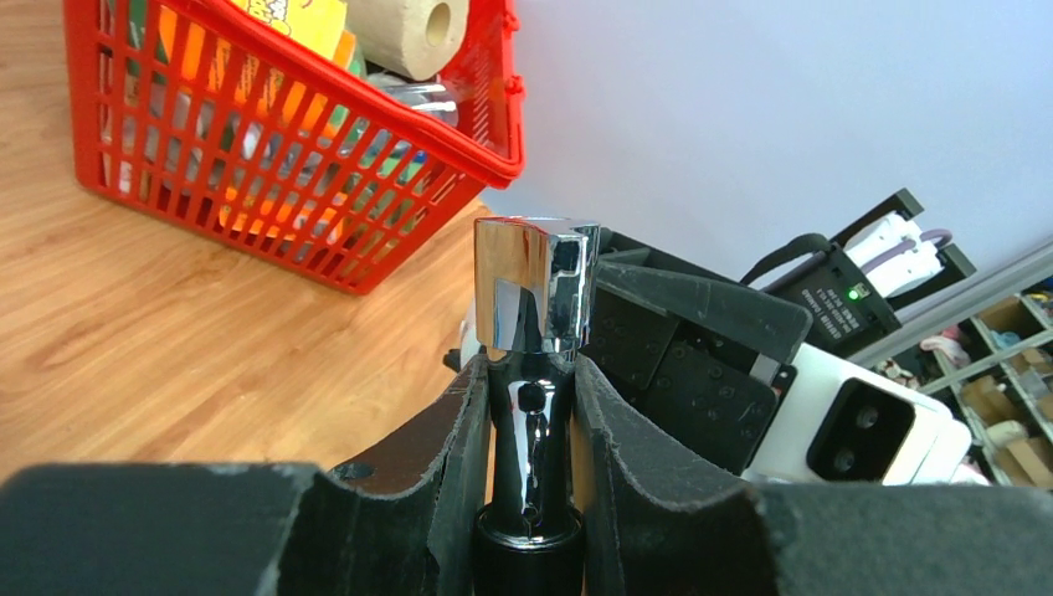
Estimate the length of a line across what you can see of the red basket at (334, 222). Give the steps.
True size ≈ 33.7 cm
Edge pixels: (75, 147), (520, 147)
Apparent size = 520 - 75 = 445 px
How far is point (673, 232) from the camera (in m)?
0.795
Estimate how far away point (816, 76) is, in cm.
64.6
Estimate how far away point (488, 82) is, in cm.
54.6
